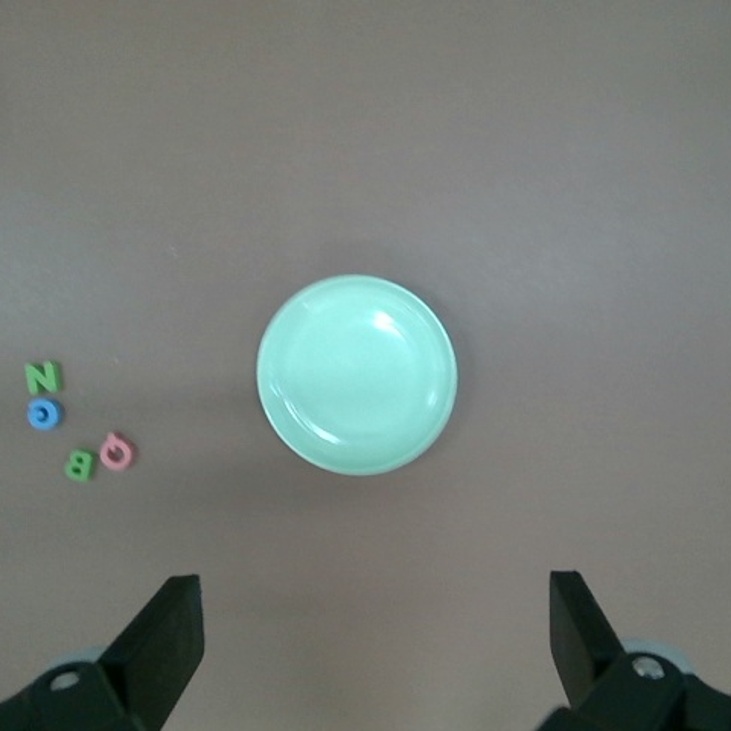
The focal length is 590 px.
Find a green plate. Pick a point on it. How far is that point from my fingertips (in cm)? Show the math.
Where the fingertips would meet: at (376, 582), depth ≈ 16.4 cm
Green plate: at (357, 378), depth ≈ 60.7 cm
Ahead = object depth − fingertip depth = 60.7 − 16.4 = 44.3 cm
Right of the fingertips ≈ -4.8 cm
Down from the fingertips ≈ -4.9 cm
Total distance = √(ahead² + right² + down²) = √(44.3² + (-4.8)² + (-4.9)²) = 44.8 cm
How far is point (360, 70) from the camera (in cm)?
58.6
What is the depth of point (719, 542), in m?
0.621
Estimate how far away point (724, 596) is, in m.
0.626
